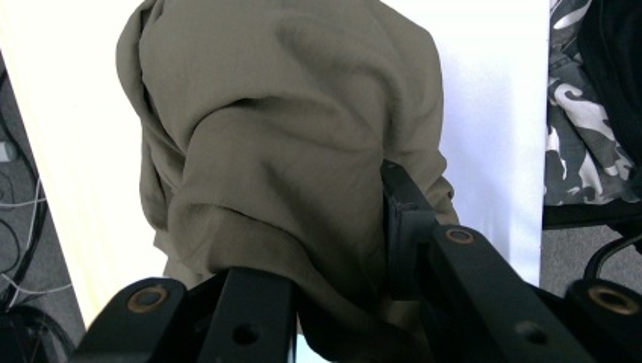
### From this vantage point, how far off is pixel <65, 226>?
~0.436 m.

### Please estimate how far pixel <591, 204> lies from pixel <567, 188>.
~0.111 m.

### How distant is pixel <568, 44> from pixel <574, 230>?
~0.764 m.

### Tell me how far it is between pixel <65, 226> and pixel <535, 232>.
~0.571 m.

### please estimate depth for pixel <568, 44>
~0.355 m.

### Tell me if pixel <567, 188> is farther away than pixel <591, 204>.
No.

### Report the depth value at pixel <6, 147>.
~1.130 m.

